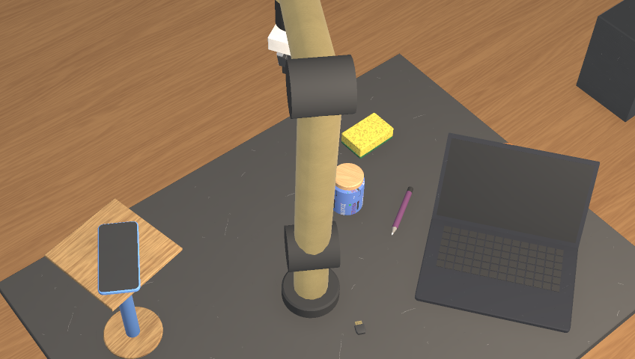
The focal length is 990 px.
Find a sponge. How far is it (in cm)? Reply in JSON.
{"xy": [367, 135], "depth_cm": 232.5}
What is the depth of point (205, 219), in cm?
220.3
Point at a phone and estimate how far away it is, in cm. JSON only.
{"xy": [118, 258], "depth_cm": 177.1}
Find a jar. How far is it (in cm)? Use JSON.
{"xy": [348, 189], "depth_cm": 214.5}
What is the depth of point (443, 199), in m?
2.184
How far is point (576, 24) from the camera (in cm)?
384.4
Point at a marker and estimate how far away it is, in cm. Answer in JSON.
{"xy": [402, 209], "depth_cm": 221.5}
